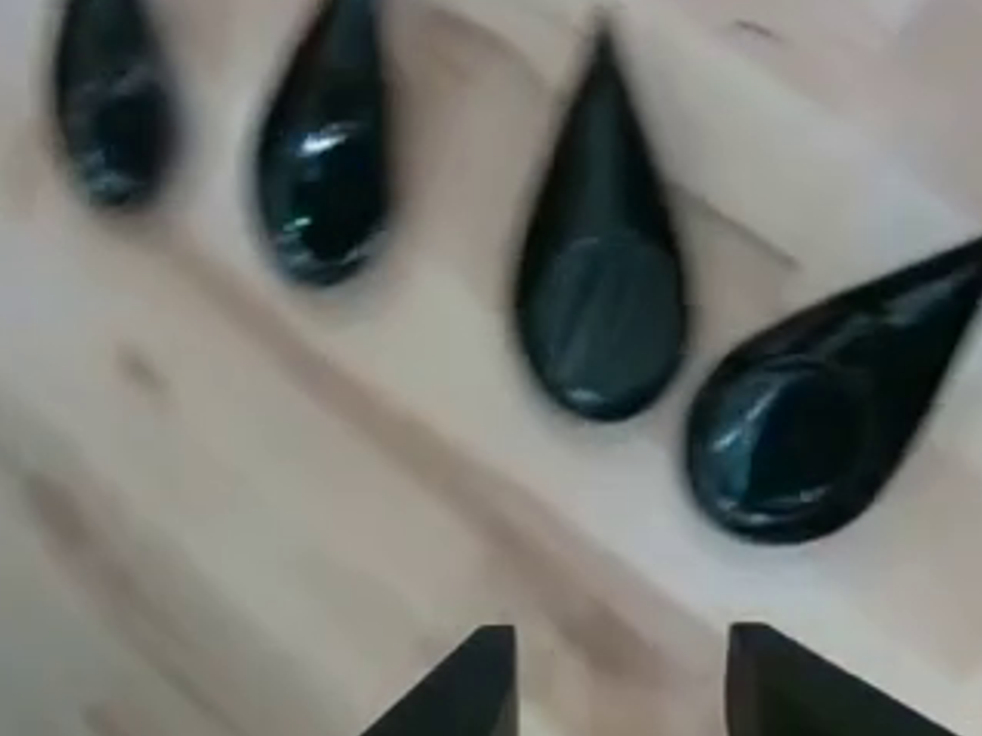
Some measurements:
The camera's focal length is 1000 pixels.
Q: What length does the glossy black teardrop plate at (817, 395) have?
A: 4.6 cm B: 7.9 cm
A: B
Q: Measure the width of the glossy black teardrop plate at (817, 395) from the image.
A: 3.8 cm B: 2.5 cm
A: A
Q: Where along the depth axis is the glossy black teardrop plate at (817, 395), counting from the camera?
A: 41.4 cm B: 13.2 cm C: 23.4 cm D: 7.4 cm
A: C
